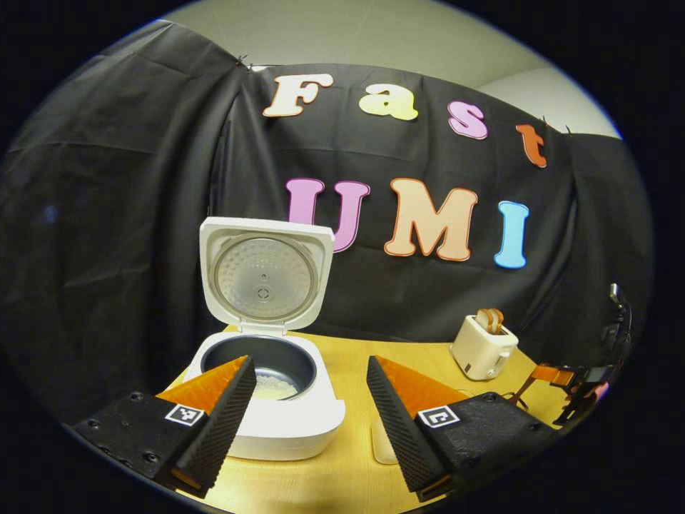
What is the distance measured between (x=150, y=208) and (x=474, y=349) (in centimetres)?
101.5

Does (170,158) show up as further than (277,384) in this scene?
Yes

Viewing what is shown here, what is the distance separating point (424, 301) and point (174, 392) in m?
0.804

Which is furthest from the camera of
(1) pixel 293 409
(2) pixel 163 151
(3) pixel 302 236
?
(2) pixel 163 151

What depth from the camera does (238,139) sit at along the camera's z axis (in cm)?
71.5

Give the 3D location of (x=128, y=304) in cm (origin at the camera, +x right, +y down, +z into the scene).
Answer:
(-57.1, 14.4, 39.9)

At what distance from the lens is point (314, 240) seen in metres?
0.378

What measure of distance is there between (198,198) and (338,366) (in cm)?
77.0

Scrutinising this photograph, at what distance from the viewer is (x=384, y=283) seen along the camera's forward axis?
2.559ft

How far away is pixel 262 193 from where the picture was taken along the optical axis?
30.45 inches

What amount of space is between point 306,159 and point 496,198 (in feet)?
2.418

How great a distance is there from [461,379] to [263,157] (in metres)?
1.082

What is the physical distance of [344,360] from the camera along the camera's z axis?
1.915ft

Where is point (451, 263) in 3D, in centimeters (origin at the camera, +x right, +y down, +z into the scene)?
(38.7, 2.4, 74.3)

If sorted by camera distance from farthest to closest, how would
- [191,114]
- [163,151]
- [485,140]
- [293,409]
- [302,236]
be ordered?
[485,140] → [191,114] → [163,151] → [302,236] → [293,409]

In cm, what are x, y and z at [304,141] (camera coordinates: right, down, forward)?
(-13.2, -49.9, 75.7)

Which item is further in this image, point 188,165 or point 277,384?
point 188,165

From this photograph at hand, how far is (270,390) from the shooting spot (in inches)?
14.14

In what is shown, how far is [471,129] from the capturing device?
676mm

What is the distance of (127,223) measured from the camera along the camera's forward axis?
15.23 inches

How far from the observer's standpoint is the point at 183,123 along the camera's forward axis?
0.488 m

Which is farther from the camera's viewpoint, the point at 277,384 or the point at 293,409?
the point at 277,384

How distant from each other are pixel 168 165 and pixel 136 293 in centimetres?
44.5
